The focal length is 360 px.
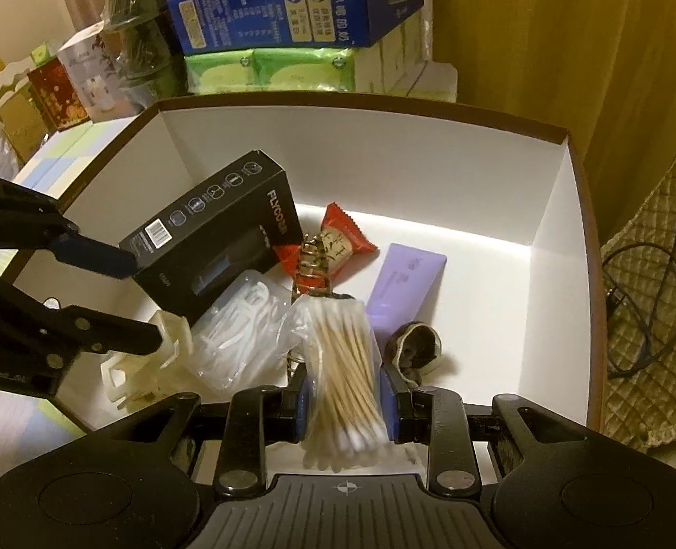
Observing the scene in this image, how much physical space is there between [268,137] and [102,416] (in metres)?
0.26

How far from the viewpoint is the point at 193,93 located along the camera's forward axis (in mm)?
524

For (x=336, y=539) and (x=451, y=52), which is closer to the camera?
(x=336, y=539)

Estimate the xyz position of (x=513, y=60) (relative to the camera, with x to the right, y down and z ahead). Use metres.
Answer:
(0.273, -0.340, 0.467)

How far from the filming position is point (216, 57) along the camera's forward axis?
1.343ft

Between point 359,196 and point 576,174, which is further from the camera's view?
point 359,196

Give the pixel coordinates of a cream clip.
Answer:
(144, 362)

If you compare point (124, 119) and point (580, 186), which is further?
point (124, 119)

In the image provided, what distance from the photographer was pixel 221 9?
35.0 cm

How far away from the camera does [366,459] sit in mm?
114

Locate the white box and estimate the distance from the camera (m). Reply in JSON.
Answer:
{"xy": [558, 198], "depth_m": 0.211}

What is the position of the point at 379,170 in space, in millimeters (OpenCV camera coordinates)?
(32, -80, 277)

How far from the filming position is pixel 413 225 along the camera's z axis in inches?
12.14

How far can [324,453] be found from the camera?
0.12 m

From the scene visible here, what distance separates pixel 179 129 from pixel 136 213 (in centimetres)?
8.8

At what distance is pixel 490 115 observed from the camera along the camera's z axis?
208 millimetres

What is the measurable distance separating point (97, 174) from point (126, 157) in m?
0.03

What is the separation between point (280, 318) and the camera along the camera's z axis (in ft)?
0.80

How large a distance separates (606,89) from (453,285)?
0.50 m
